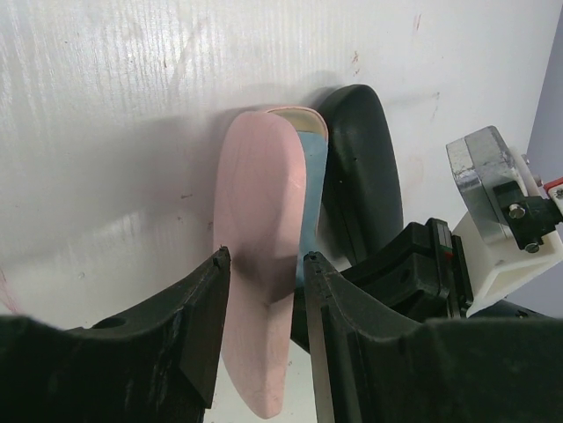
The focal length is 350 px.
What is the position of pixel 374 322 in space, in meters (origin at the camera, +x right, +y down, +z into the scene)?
(0.020, 0.023, 0.074)

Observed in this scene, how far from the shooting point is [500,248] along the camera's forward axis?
14.8 cm

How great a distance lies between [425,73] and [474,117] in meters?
0.136

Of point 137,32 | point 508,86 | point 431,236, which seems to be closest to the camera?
point 137,32

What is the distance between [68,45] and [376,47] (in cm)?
20.7

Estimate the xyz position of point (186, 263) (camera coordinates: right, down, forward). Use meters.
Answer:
(-0.056, 0.028, 0.200)

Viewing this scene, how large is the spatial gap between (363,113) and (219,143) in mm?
93

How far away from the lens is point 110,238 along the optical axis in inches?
6.59

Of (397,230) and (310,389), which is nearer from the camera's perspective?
(397,230)

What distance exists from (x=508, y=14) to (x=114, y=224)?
468mm

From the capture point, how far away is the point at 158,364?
0.061 meters

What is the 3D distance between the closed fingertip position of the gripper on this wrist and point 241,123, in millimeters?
67

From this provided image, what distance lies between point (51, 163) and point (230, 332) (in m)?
0.113

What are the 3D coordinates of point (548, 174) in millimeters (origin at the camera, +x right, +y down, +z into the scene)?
(461, -71, 593)

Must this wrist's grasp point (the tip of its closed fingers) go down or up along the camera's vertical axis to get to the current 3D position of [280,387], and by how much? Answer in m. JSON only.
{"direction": "down", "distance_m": 0.065}

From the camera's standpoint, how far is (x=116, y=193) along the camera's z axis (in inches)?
6.45

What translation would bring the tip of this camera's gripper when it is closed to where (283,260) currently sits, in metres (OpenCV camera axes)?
(0.006, -0.001, -0.011)

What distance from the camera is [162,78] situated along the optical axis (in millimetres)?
163

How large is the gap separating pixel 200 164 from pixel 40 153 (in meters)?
0.073

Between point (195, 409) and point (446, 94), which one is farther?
point (446, 94)

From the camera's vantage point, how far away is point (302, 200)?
0.133 metres

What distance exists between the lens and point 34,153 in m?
0.139

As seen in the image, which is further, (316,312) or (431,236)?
(431,236)

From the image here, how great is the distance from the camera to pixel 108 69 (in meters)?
0.148

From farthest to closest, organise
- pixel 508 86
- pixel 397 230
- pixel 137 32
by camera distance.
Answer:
pixel 508 86
pixel 397 230
pixel 137 32

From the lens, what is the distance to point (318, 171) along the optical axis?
194mm

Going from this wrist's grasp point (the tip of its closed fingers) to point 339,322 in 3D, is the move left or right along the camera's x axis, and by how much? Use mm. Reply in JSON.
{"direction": "right", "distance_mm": 19}
